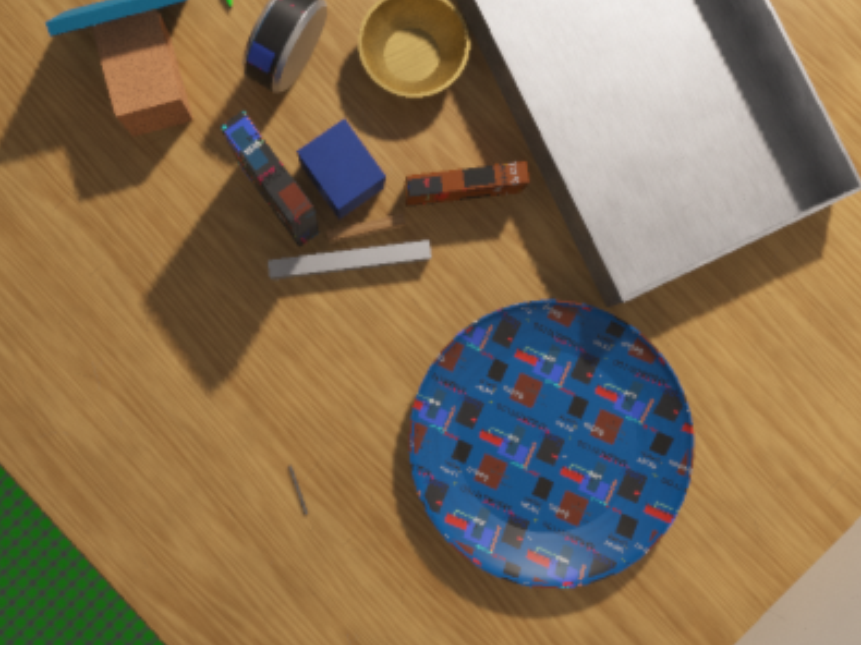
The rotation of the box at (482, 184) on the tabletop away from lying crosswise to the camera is 7°.
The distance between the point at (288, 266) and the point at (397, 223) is 9.8 centimeters.
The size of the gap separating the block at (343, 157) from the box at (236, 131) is 2.0 centimeters.
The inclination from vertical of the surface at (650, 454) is 68°.
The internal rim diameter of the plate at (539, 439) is 23.0 centimeters.
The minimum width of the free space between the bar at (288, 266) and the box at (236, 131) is 1.0 centimeters.
